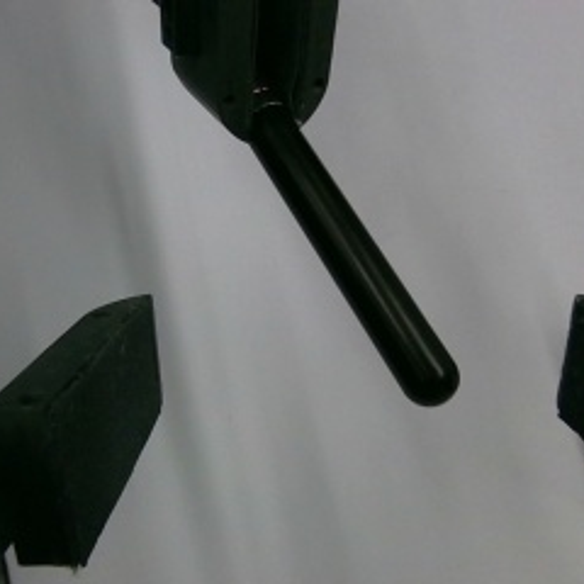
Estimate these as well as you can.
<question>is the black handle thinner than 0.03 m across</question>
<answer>Yes</answer>
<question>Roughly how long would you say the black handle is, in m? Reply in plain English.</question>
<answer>I'd guess 0.076 m.</answer>
